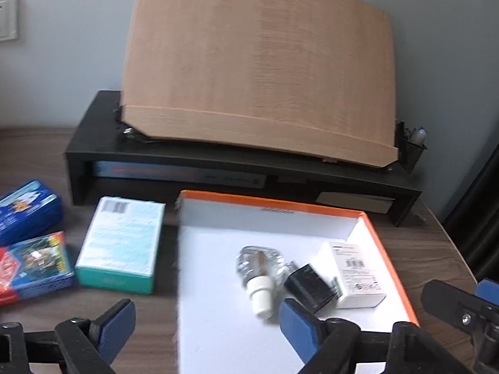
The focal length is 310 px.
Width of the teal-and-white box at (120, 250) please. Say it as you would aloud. three inches
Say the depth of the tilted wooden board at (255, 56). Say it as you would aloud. thirteen inches
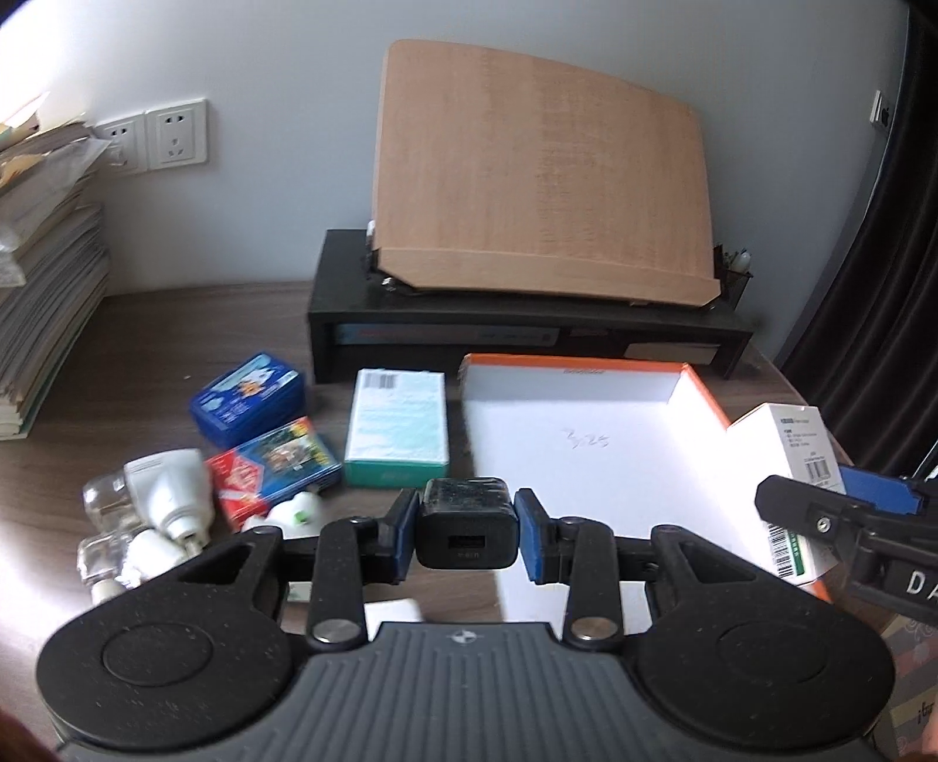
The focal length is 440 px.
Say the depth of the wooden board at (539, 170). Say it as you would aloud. fifteen inches
